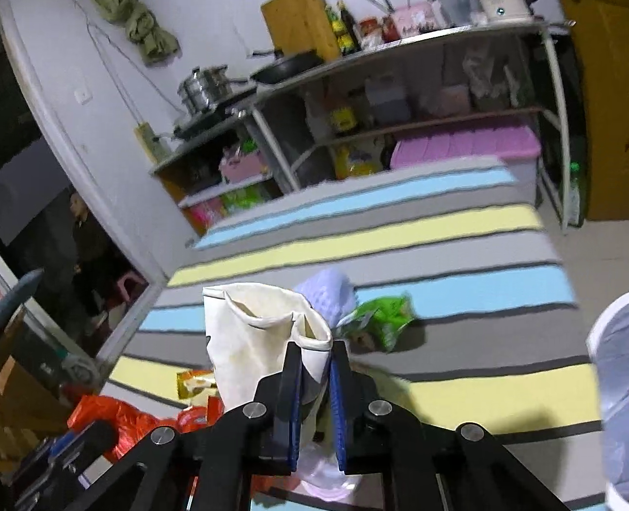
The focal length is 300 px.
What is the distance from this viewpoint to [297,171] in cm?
118.3

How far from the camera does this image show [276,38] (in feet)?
3.573

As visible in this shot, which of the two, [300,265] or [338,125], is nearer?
[300,265]

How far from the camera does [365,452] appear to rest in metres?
0.063

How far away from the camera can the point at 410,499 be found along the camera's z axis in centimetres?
4.3

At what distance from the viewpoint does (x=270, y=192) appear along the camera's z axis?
127.3 centimetres

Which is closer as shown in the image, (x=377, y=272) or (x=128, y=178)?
(x=377, y=272)

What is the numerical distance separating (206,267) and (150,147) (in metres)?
1.156

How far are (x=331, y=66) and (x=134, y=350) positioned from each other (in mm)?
859

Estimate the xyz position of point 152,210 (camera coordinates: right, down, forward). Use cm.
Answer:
(-82.3, -24.0, 135.7)

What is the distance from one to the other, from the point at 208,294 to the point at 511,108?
1180 millimetres

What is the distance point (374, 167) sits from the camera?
1.295 metres

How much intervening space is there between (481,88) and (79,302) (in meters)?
2.595

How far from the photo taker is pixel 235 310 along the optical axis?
0.447ft

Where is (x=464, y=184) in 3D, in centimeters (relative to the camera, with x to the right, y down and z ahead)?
(20.2, -9.9, 35.9)

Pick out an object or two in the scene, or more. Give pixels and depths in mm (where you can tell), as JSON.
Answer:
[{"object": "crushed clear bottle", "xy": [324, 480]}, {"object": "green packet", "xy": [383, 315], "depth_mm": 192}, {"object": "white paper bag", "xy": [252, 339], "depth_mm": 130}]

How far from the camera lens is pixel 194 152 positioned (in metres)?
1.367

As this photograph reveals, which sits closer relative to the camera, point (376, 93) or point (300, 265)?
point (300, 265)
